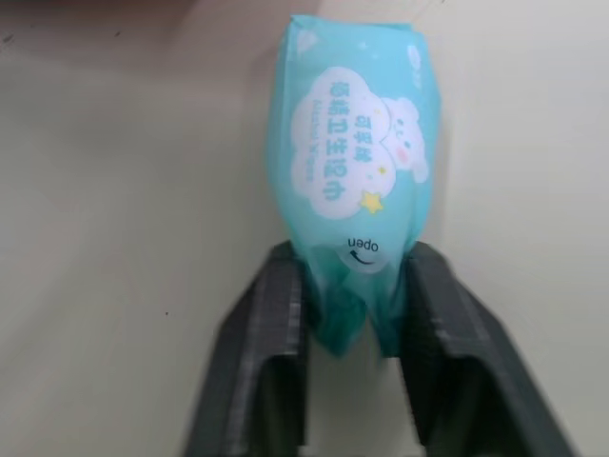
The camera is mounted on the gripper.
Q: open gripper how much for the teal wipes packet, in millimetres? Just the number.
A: 39
